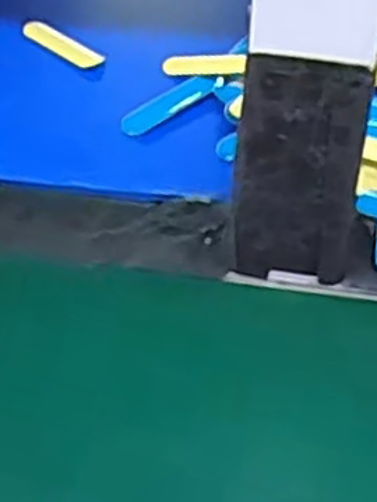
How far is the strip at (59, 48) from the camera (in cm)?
49.8
